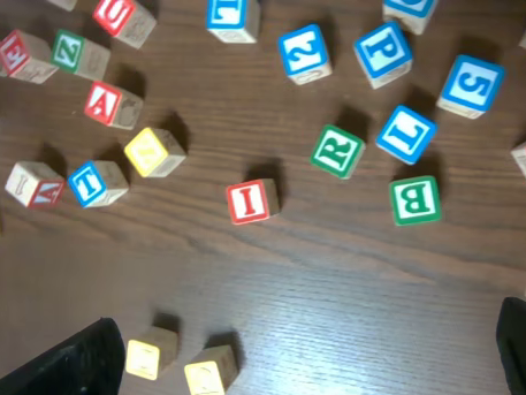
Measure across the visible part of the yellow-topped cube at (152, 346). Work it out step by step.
True size ≈ 4.2 cm
Endpoints: (148, 379), (155, 328)
Apparent size = √((155 - 148)² + (379 - 328)²) = 51 px
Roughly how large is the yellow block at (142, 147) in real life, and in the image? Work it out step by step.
True size ≈ 3.0 cm
Endpoints: (135, 137), (156, 166)
Apparent size = √((156 - 135)² + (166 - 137)²) = 36 px
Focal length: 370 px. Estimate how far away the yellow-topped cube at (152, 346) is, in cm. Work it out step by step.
Distance from the camera = focal length · true size / apparent size = 370 · 4.2 / 51 = 30.5 cm
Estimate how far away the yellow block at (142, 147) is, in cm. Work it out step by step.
Distance from the camera = focal length · true size / apparent size = 370 · 3.0 / 36 = 30.8 cm
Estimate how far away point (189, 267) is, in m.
0.331
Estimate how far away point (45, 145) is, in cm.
36.0
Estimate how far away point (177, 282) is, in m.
0.335
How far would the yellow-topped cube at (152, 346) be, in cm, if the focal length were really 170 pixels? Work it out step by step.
Distance from the camera = focal length · true size / apparent size = 170 · 4.2 / 51 = 14.0 cm
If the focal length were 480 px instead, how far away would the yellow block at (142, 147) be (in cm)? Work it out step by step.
Distance from the camera = focal length · true size / apparent size = 480 · 3.0 / 36 = 40.0 cm
